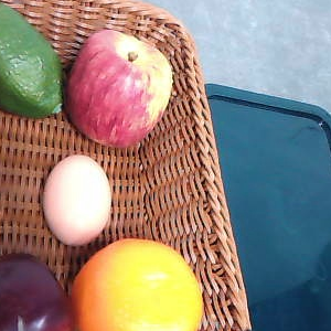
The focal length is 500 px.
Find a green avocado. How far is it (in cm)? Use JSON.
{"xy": [6, 58], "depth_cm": 31.5}
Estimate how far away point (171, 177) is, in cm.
36.2
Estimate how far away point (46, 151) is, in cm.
35.9
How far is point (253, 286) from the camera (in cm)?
39.4
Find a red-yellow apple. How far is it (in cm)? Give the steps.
Pixel: (119, 86)
Opposite edges: (92, 140), (142, 41)
Size in pixels = sqrt((142 - 92)^2 + (140 - 41)^2) = 111 px
Real size: about 7.5 cm
Depth = focal length * real size / size in pixels = 500 * 7.5 / 111 = 33.8 cm
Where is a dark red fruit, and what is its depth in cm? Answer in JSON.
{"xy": [1, 308], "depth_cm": 24.2}
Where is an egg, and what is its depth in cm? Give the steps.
Pixel: (77, 199)
Opposite edges: (77, 155), (77, 245)
Size in pixels = 245 - 155 = 90 px
Real size: about 5.8 cm
Depth = focal length * real size / size in pixels = 500 * 5.8 / 90 = 32.2 cm
